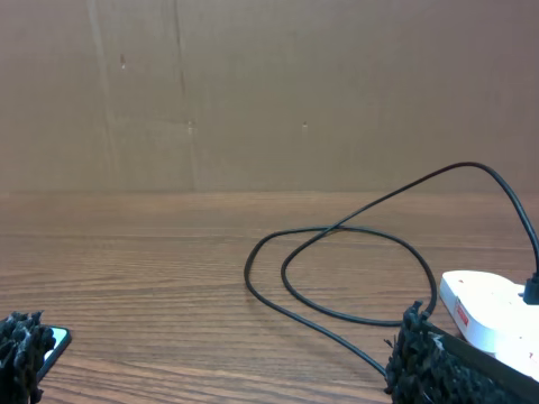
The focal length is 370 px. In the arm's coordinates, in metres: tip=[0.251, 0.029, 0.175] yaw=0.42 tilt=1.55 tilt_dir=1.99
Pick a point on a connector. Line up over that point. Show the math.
Connector: pixel (537, 290)
Where the gripper would land: below the image
Error right in the image ≈ 0.223 m
Error up in the image ≈ 0.141 m
Image right, in the arm's axes = (cos(yaw), sin(yaw)) = (cos(0.42), sin(0.42)) = (0.913, 0.408)
Image up, in the arm's axes = (-sin(yaw), cos(yaw)) = (-0.408, 0.913)
Move = error right × image right + error up × image up = 0.223 × (0.913, 0.408) + 0.141 × (-0.408, 0.913) = (0.146, 0.220) m
New position = tip + move = (0.251, 0.029) + (0.146, 0.220) = (0.397, 0.249) m
Distance to move = √(0.146² + 0.220²) = 0.264 m
Already lined up (within 0.02 m)? 0.264 ≥ 0.02, so no
